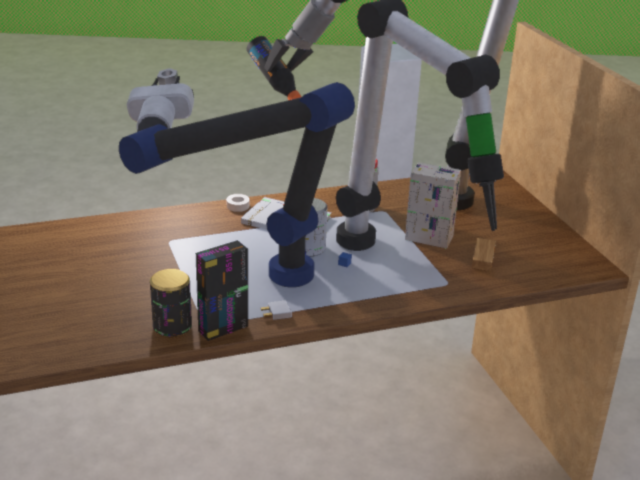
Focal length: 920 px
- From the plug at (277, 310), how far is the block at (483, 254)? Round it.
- approx. 0.5 m
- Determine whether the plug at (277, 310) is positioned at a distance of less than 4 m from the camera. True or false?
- true
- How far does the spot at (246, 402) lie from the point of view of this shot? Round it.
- approx. 2.5 m
